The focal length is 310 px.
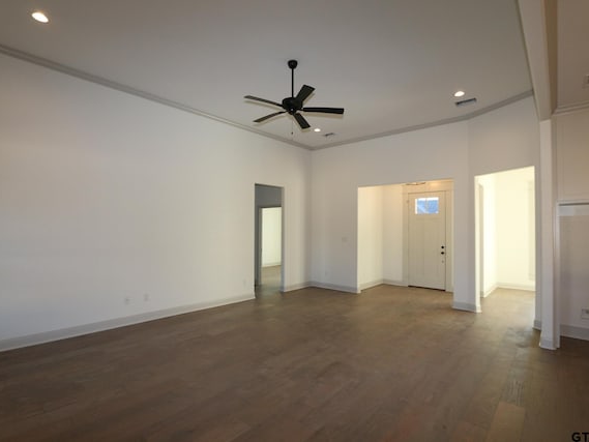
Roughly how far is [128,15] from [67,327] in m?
3.84

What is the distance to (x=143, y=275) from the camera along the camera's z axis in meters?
4.78

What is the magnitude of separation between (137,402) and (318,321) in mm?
2891

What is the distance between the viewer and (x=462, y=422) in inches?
94.2

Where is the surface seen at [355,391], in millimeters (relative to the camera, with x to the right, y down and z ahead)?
(562, 1573, 2837)

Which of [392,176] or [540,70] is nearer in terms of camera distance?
[540,70]

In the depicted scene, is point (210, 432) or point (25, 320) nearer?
point (210, 432)

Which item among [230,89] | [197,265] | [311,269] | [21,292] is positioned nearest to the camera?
[21,292]

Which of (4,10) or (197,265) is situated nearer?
(4,10)

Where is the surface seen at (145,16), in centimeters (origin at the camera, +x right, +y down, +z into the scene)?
(-147, -202, 302)

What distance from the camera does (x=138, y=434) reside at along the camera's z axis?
7.32 feet

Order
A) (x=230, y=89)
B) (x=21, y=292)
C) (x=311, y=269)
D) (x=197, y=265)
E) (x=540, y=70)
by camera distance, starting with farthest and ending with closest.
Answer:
(x=311, y=269)
(x=197, y=265)
(x=230, y=89)
(x=21, y=292)
(x=540, y=70)

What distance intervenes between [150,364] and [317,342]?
6.59 ft

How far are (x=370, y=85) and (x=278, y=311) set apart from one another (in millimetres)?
3993

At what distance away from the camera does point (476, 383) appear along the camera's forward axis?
300 cm

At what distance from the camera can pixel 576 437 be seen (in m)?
2.22

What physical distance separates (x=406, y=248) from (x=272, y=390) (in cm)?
594

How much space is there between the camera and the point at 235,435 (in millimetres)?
2232

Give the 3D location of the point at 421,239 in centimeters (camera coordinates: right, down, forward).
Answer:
(314, 46, 761)

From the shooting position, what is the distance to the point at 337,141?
7.29 metres

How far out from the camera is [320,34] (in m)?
3.27

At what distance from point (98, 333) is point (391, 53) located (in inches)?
208

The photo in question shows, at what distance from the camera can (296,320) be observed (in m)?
5.00
